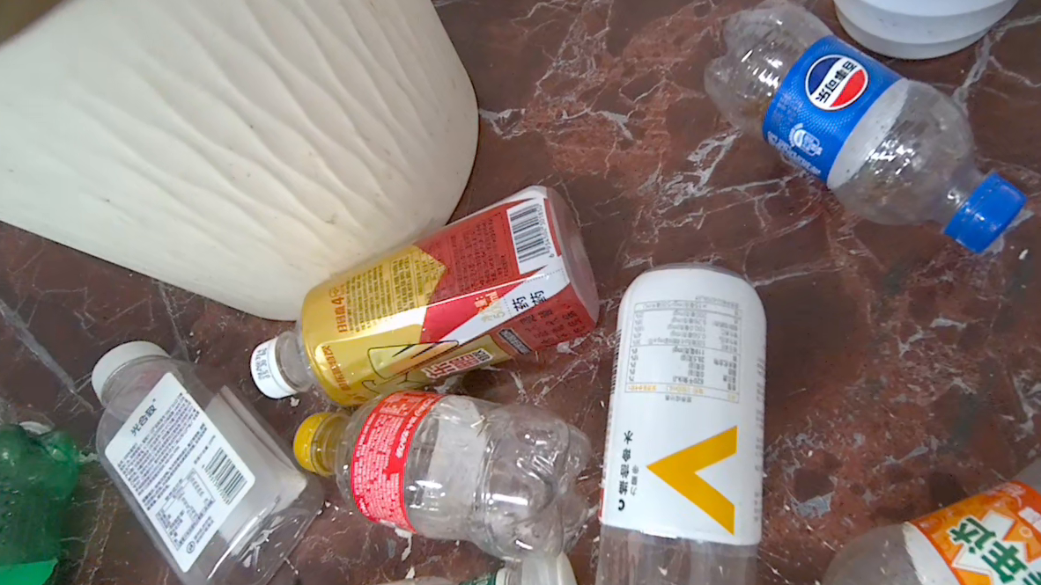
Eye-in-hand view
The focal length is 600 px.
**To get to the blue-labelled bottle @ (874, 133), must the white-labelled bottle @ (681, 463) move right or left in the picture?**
right

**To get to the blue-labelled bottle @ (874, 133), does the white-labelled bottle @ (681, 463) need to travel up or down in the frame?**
up

